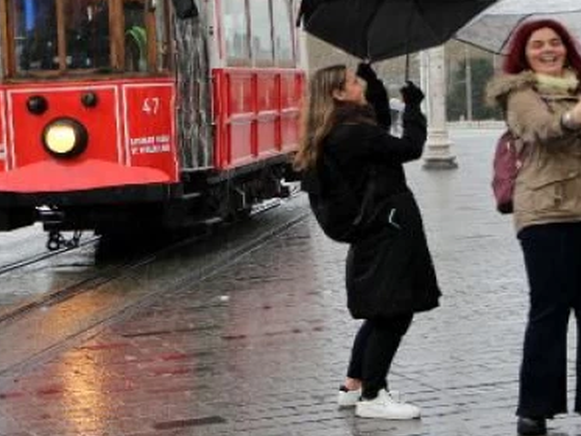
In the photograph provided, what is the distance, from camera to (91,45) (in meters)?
15.0

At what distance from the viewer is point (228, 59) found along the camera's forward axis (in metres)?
17.0

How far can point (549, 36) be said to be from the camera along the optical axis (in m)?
7.14

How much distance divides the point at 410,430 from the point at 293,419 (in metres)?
0.64

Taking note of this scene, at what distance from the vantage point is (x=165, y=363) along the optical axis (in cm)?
961

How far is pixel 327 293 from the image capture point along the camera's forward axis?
12538mm

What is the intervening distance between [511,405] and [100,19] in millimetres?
8124

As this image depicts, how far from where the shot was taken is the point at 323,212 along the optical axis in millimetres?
7683

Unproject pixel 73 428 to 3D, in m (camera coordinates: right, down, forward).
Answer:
(-1.04, 1.02, 7.83)

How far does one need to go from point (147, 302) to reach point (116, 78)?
313cm

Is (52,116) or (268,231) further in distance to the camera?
(268,231)

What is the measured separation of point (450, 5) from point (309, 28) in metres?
0.83

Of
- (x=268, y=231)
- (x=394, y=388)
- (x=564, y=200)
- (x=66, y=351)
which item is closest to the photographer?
(x=564, y=200)

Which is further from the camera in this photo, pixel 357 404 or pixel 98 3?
pixel 98 3

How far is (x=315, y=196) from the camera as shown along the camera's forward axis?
25.3ft

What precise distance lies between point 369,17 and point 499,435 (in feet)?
9.99

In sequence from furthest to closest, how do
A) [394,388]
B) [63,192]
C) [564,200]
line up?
[63,192] → [394,388] → [564,200]

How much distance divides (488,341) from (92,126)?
6.10 metres

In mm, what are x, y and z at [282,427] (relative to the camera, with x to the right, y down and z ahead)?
(-37, 981, 7650)

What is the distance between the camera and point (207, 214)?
55.0 feet

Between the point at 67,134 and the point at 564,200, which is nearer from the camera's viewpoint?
the point at 564,200

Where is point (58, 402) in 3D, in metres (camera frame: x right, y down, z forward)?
(-1.22, 0.97, 8.54)

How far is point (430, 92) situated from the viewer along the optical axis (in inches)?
1171
